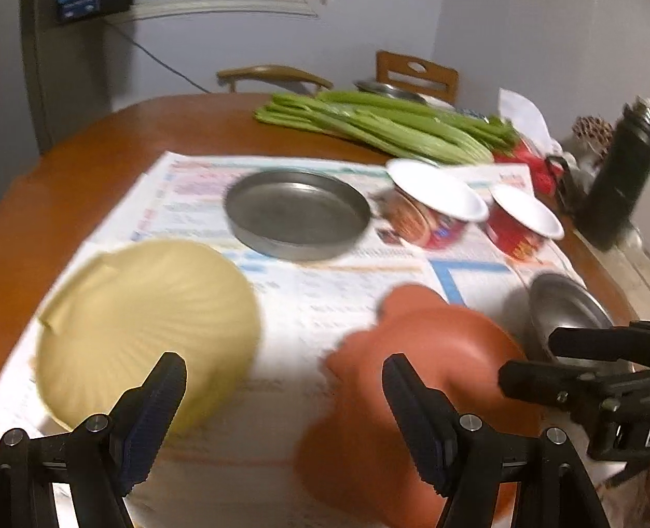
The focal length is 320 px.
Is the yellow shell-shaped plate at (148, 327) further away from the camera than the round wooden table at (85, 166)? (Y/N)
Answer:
N
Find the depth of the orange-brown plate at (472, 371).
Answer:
The orange-brown plate at (472, 371) has a depth from the camera of 7.8 in.
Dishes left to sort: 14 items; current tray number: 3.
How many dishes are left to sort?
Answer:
There are 14 items left to sort.
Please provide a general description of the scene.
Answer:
A wooden table is partly covered with printed paper, on which rest a yellow dish, an orange-brown dish, a round metal pan and two red containers with white tops. A bunch of long green vegetables lies behind them, and a dark bottle stands to the right. Two wooden chairs are visible at the far side of the table, and black gripper parts appear in the foreground.
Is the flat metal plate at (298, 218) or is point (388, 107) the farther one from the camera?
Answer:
Of the two, the flat metal plate at (298, 218) and point (388, 107), the farther is point (388, 107).
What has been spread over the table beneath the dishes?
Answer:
Sheets of printed paper
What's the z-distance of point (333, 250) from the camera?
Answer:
Point (333, 250) sits 10.0 in from the camera.
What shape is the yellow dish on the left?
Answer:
Like a scallop shell
